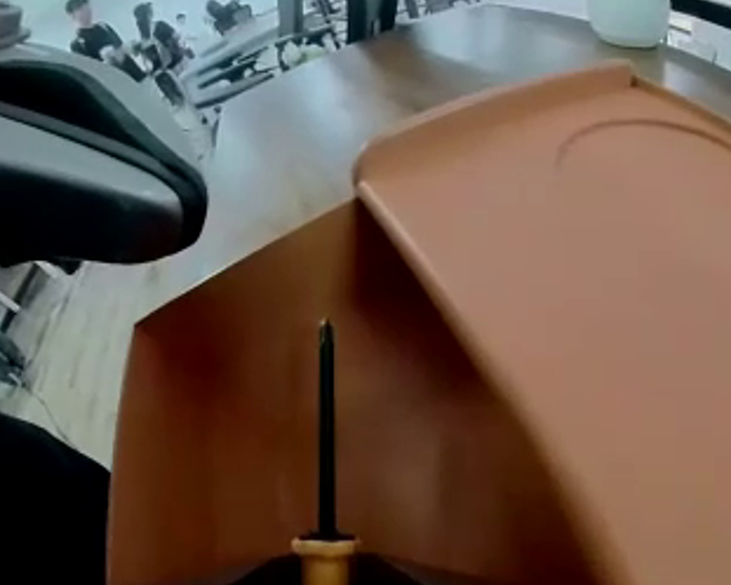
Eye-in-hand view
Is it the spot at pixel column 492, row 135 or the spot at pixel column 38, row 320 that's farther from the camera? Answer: The spot at pixel column 38, row 320 is the farther one.
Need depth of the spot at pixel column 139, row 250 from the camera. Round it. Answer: The spot at pixel column 139, row 250 sits about 0.09 meters away.
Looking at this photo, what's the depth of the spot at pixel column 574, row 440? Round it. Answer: That's 0.07 meters.
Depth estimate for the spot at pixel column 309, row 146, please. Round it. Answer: Somewhere near 0.39 meters.
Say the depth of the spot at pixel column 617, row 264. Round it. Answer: Somewhere near 0.10 meters.
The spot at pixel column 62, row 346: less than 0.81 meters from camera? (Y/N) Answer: N.
